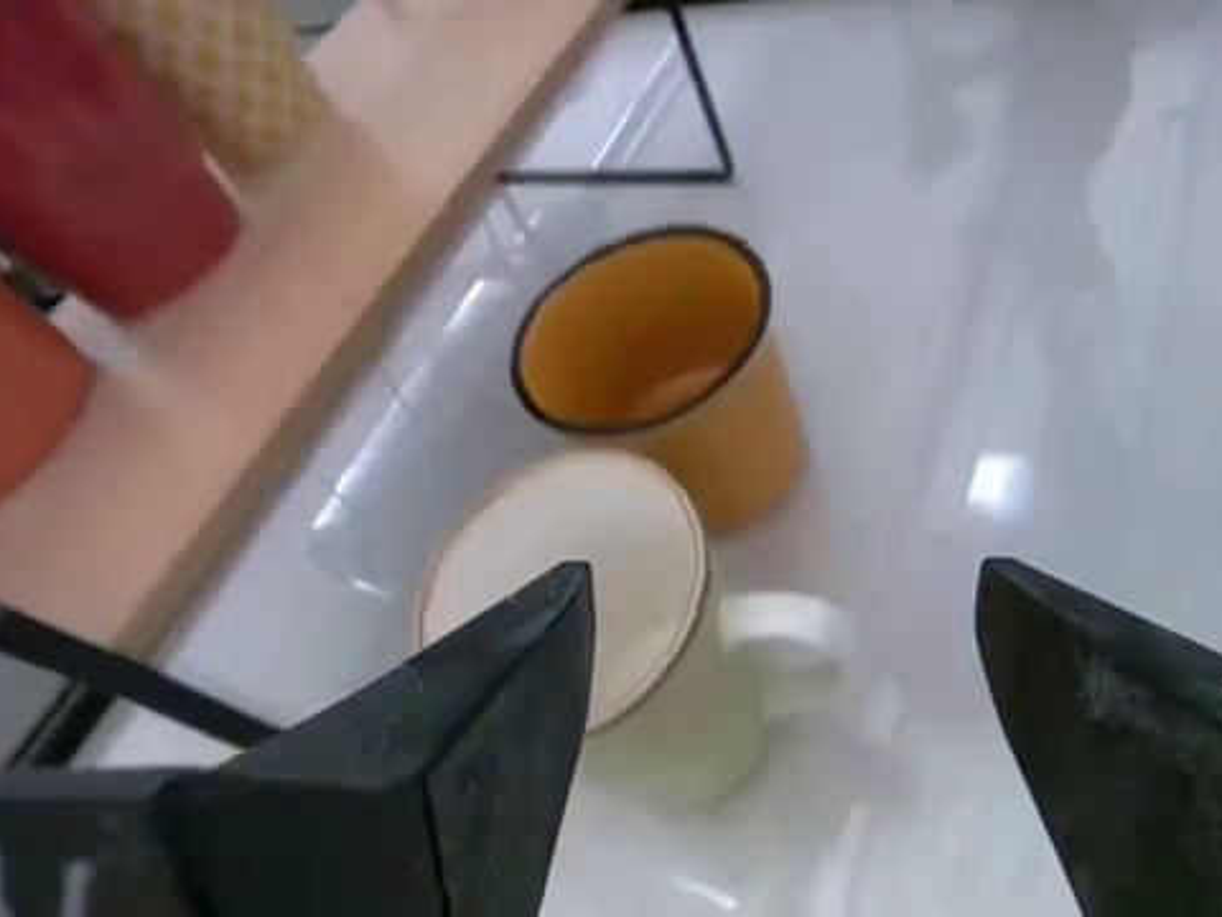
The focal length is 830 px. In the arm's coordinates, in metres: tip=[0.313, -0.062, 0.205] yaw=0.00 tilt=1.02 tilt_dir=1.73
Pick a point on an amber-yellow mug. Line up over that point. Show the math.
Amber-yellow mug: at (658, 357)
Where the gripper would land: (910, 900)
Error right in the picture ≈ -0.086 m
Error up in the picture ≈ 0.239 m
Picture right, in the arm's axes = (cos(yaw), sin(yaw)) = (cos(0.00), sin(0.00)) = (1.000, 0.000)
Picture up, in the arm's axes = (-sin(yaw), cos(yaw)) = (0.000, 1.000)
Move = error right × picture right + error up × picture up = -0.086 × (1.000, 0.000) + 0.239 × (0.000, 1.000) = (-0.086, 0.239) m
Goal = tip + move = (0.313, -0.062) + (-0.086, 0.239) = (0.227, 0.177) m
Distance to move = √((-0.086)² + 0.239²) = 0.254 m
Lined up before the move (within 0.02 m)? 0.254 ≥ 0.02, so no
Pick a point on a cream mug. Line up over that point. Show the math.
Cream mug: at (637, 576)
Where the gripper would land: (910, 900)
Error right in the picture ≈ -0.060 m
Error up in the picture ≈ 0.070 m
Picture right, in the arm's axes = (cos(yaw), sin(yaw)) = (cos(0.00), sin(0.00)) = (1.000, 0.000)
Picture up, in the arm's axes = (-sin(yaw), cos(yaw)) = (0.000, 1.000)
Move = error right × picture right + error up × picture up = -0.060 × (1.000, 0.000) + 0.070 × (0.000, 1.000) = (-0.060, 0.070) m
Goal = tip + move = (0.313, -0.062) + (-0.060, 0.070) = (0.253, 0.008) m
Distance to move = √((-0.060)² + 0.070²) = 0.092 m
Lined up before the move (within 0.02 m)? 0.092 ≥ 0.02, so no
